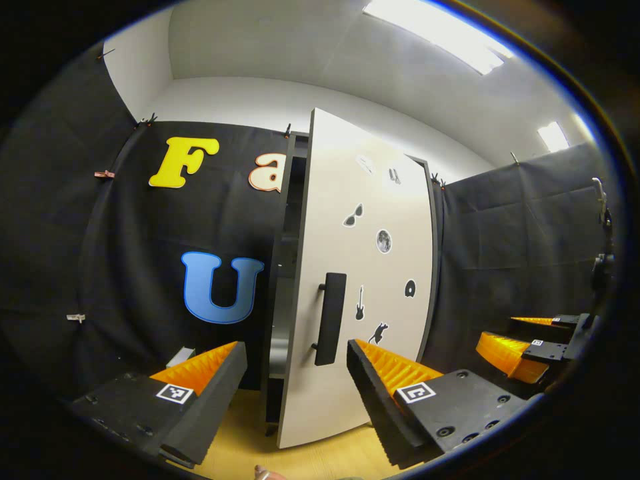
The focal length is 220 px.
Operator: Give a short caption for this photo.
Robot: Robot gripper facing a sticker-covered cabinet door
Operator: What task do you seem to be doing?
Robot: Opening or closing a cabinet door
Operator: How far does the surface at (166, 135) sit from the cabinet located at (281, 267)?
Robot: 96.4cm.
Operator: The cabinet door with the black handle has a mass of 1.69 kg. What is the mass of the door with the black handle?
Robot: 1.69 kg
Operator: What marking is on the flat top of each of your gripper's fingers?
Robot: A black-and-white square marker
